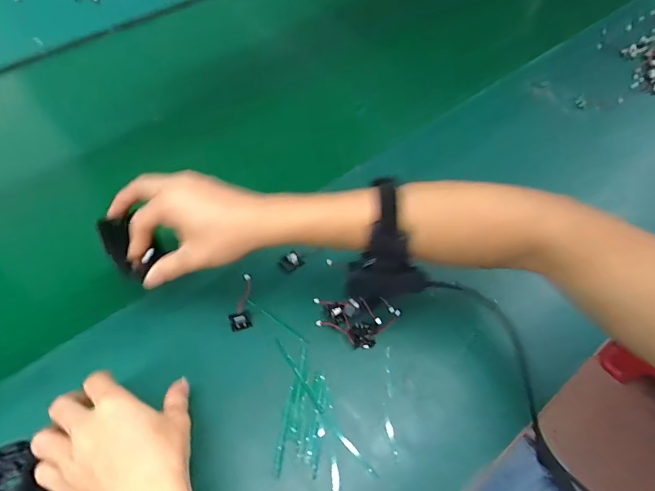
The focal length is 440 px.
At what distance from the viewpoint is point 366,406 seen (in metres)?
0.415

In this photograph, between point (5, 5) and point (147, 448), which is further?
point (5, 5)

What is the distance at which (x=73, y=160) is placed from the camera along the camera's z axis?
30.87 inches

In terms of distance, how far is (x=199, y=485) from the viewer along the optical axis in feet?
1.268

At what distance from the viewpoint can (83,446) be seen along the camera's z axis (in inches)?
11.98

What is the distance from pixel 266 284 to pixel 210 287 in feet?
0.197

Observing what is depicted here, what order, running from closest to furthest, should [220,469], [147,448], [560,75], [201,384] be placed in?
[147,448], [220,469], [201,384], [560,75]

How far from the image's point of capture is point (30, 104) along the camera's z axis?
743mm

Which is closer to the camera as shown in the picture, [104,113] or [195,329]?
[195,329]

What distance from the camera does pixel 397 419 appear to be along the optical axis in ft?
1.329

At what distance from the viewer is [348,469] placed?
0.388 m

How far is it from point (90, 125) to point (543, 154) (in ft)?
2.516

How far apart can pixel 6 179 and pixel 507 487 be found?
897 mm

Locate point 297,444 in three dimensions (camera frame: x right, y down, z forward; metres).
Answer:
(-0.028, 0.183, 0.398)

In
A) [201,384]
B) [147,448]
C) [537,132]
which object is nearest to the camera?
[147,448]

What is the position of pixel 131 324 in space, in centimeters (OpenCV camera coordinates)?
(-20.5, 8.3, 45.6)

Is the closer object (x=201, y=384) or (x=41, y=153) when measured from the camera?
(x=201, y=384)

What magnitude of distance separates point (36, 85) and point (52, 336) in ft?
1.455

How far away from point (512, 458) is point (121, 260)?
50.2 centimetres

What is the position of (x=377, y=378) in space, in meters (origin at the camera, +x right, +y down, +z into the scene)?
(0.049, 0.131, 0.430)

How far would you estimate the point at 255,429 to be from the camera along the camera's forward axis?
0.407m

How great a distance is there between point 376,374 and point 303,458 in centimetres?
10.3

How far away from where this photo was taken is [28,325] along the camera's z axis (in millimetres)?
787
